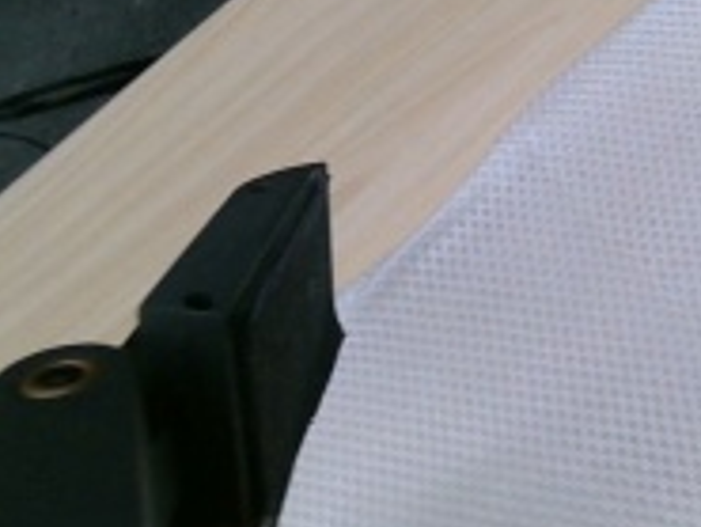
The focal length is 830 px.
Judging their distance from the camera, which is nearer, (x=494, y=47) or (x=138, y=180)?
(x=494, y=47)

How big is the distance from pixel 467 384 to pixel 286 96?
0.447ft

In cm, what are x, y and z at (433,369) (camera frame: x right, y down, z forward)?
(2.6, 3.3, 25.5)

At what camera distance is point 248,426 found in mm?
81

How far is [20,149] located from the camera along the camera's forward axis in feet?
4.78

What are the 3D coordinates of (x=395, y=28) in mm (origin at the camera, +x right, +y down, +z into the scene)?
(18, -89, 310)

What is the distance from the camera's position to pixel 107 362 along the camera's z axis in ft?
0.25

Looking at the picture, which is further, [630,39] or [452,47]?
[452,47]

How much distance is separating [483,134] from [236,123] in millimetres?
100

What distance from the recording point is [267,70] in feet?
1.08

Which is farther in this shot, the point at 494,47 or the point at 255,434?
the point at 494,47

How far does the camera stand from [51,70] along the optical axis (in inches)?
58.93

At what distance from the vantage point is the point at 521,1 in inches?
11.42

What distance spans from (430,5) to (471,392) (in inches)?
5.87

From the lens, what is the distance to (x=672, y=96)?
25.2 cm

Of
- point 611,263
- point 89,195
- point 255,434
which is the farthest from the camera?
point 89,195

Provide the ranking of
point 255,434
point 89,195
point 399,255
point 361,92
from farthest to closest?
point 89,195 > point 361,92 > point 399,255 > point 255,434

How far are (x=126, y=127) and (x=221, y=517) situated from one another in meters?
0.29

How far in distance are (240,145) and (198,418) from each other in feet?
0.81

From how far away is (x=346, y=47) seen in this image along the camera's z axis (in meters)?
0.32

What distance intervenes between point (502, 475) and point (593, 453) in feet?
0.09

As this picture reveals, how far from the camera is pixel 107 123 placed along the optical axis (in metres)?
0.35

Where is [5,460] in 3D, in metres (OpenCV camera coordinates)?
(-0.025, 0.014, 0.067)
